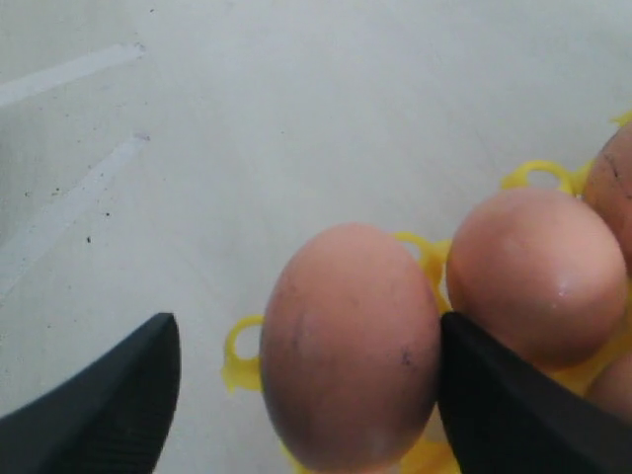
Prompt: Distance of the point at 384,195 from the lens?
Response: approx. 20.6 cm

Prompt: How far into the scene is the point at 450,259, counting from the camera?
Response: approx. 11.9 cm

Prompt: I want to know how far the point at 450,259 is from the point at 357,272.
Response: approx. 3.0 cm

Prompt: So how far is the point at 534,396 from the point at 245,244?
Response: approx. 13.5 cm

